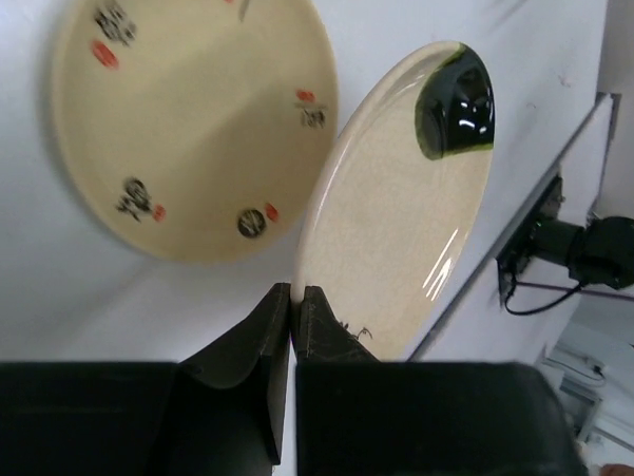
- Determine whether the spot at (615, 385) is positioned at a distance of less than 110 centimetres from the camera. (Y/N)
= N
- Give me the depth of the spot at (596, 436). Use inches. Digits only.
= 103.3
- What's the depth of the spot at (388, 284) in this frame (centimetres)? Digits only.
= 21.3
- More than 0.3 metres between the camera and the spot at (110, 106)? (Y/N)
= N
